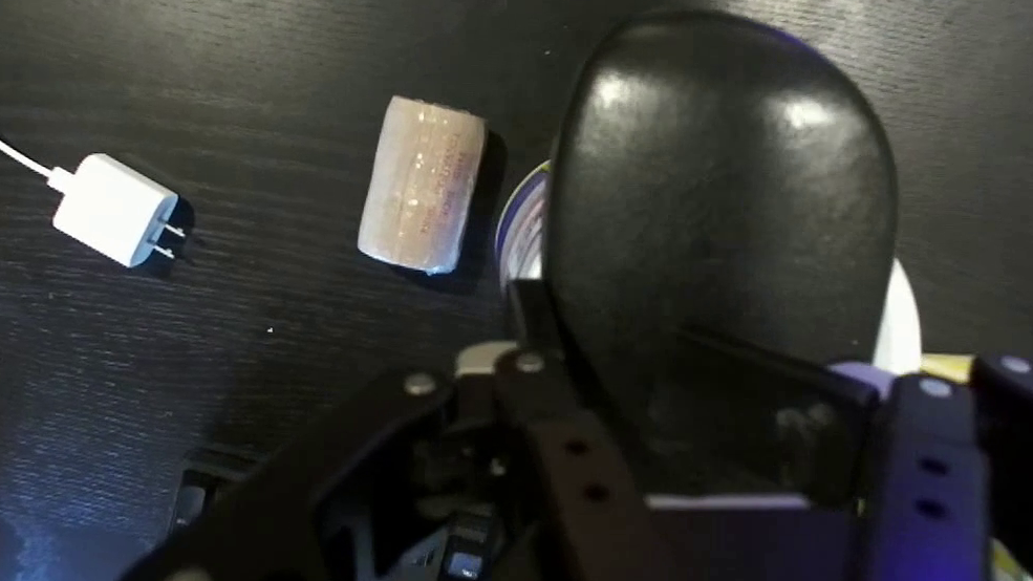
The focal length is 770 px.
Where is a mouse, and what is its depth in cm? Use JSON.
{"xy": [726, 185], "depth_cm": 14.9}
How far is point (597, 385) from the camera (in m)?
0.154
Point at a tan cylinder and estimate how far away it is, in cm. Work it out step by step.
Location: (424, 185)
Endpoints: (401, 266), (441, 106)
Apparent size = sqrt((441 - 401)^2 + (266 - 106)^2) = 165 px
Actual size ≈ 7.7 cm
Distance from the camera = focal length * actual size / apparent size = 770 * 7.7 / 165 = 35.9 cm
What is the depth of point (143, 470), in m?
0.436
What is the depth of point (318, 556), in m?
0.089
